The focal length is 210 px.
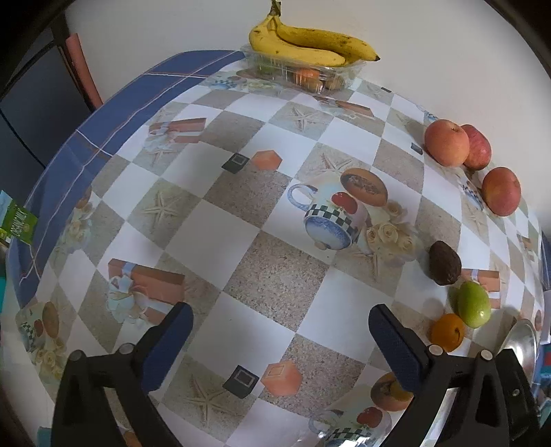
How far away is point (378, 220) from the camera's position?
189mm

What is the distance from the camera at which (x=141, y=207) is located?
0.615 ft

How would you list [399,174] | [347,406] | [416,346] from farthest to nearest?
1. [399,174]
2. [347,406]
3. [416,346]

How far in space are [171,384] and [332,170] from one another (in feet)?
0.834

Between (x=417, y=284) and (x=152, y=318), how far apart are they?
0.799ft

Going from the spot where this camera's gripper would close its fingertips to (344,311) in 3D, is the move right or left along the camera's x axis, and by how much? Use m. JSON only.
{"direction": "right", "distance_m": 0.053}

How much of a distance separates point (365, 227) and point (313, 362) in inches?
5.03

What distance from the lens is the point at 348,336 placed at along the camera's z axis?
15.2cm

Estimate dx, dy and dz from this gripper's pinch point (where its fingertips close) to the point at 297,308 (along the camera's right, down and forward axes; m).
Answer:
(0.015, 0.018, 0.030)

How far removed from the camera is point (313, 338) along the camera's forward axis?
0.152m

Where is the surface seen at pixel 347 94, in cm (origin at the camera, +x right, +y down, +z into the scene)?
(11.4, -24.4, 27.5)

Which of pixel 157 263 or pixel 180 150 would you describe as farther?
pixel 180 150

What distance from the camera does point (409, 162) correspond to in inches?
8.50

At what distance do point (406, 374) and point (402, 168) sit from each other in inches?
8.88

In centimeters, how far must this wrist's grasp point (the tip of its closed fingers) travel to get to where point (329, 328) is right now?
5.8

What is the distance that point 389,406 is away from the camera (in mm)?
127

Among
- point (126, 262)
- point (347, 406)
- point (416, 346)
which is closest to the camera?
point (416, 346)

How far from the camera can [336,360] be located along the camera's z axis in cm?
14.5

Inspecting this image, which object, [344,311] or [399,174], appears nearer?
[344,311]

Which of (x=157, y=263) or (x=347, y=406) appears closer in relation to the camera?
(x=347, y=406)

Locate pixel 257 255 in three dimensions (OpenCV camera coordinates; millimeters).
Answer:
(-18, 12, 175)

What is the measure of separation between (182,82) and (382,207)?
0.403 meters

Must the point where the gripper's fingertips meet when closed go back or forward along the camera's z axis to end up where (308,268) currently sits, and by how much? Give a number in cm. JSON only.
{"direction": "forward", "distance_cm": 4.2}

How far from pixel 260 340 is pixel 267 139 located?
0.669ft

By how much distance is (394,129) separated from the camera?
0.245 meters

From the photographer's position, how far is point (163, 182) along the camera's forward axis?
0.199 m

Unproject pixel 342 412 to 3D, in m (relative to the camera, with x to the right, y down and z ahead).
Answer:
(0.053, 0.142, 0.127)
